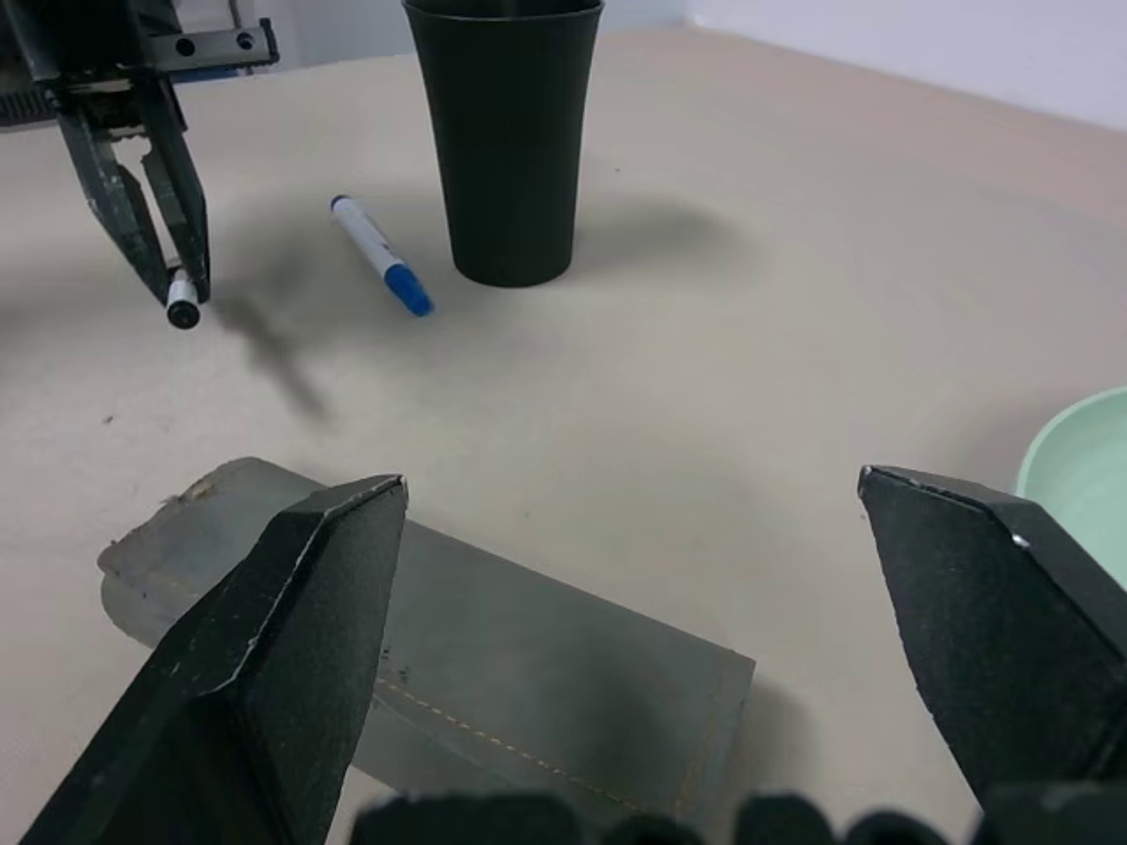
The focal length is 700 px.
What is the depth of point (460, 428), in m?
0.246
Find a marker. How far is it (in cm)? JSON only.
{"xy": [346, 210], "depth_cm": 34.9}
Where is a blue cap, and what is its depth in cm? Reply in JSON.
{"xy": [400, 280], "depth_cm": 29.8}
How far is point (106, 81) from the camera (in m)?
0.222
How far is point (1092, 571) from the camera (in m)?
0.066
